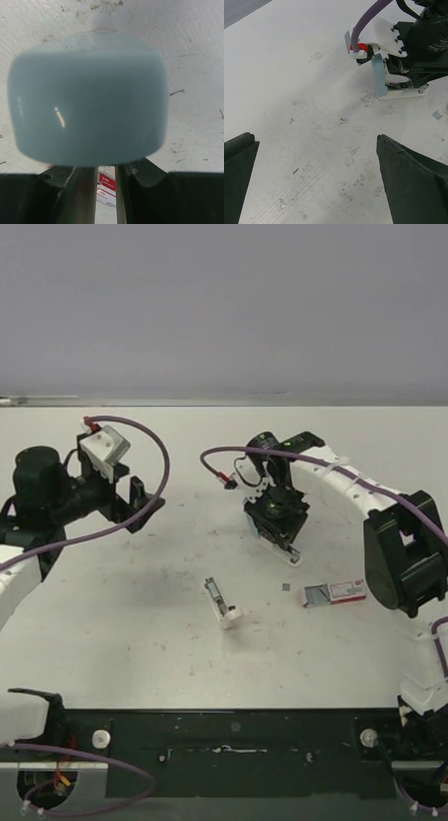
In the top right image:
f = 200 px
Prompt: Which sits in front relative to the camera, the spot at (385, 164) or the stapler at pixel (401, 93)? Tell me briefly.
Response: The spot at (385, 164) sits closer.

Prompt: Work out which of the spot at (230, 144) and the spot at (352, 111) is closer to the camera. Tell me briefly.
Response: The spot at (230, 144).

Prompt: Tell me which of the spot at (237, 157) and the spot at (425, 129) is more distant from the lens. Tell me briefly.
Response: The spot at (425, 129) is deeper.

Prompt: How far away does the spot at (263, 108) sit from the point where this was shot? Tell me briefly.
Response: I'd estimate 38.3 cm.

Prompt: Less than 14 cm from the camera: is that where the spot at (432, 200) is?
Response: yes

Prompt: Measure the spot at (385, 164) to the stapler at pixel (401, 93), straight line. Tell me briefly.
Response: Just about 30.6 cm.

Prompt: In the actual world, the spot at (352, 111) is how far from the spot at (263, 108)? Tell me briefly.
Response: roughly 17.1 cm

